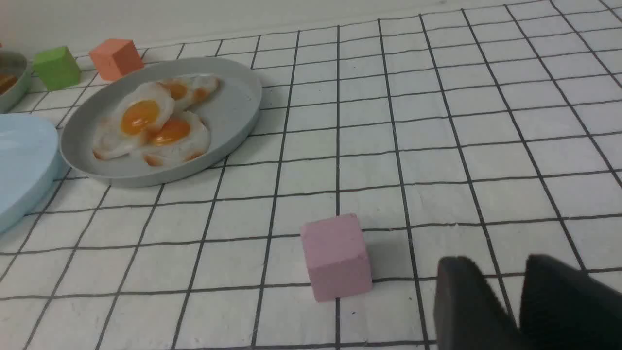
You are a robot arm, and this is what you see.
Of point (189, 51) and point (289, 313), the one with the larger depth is point (189, 51).
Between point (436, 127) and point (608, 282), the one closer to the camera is point (608, 282).
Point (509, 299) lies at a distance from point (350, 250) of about 3.8 in.
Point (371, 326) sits 9.9 in from the camera.
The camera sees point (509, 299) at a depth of 9.9 in.
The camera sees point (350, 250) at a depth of 9.6 in.
